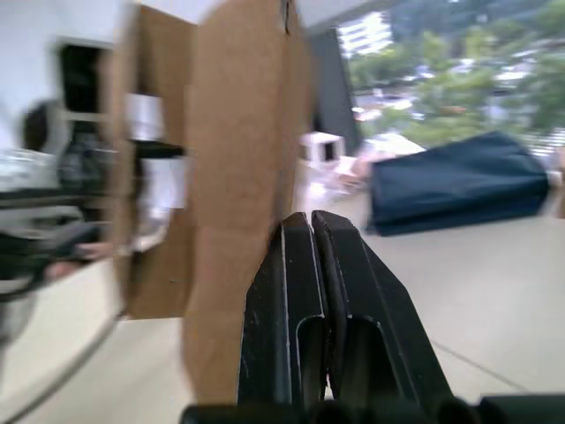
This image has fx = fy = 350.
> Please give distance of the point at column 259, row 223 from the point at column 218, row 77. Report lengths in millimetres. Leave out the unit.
42
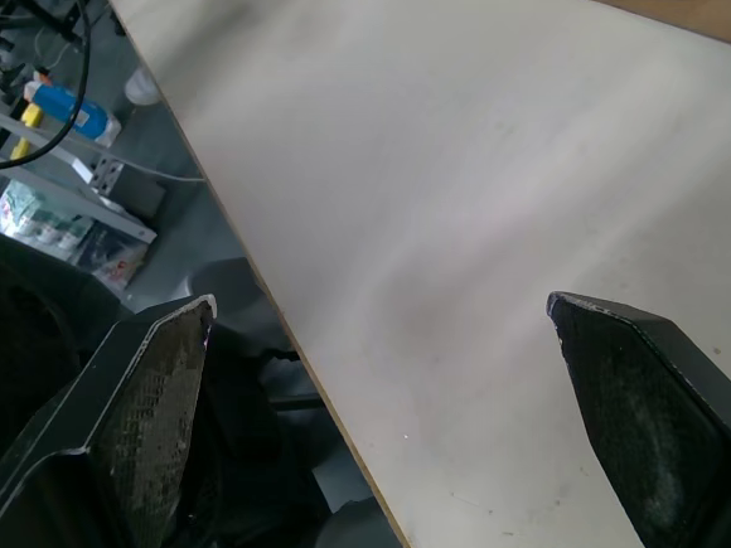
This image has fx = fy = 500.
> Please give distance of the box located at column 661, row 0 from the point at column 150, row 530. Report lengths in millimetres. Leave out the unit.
207
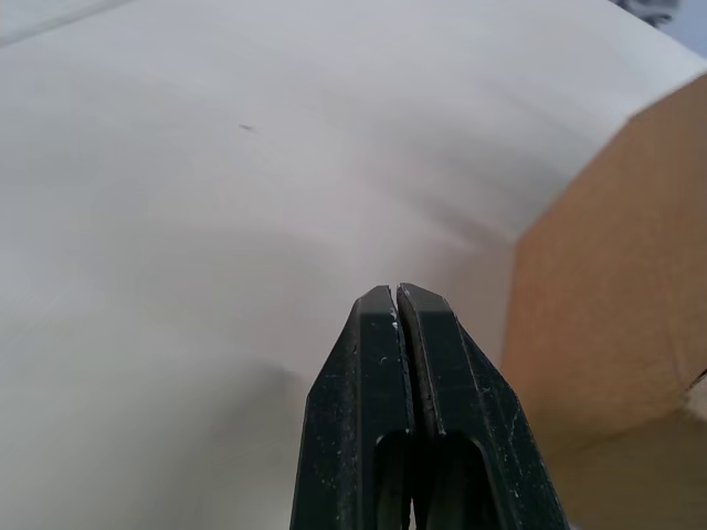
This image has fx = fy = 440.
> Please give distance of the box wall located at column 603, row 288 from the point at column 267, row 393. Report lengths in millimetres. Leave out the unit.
79
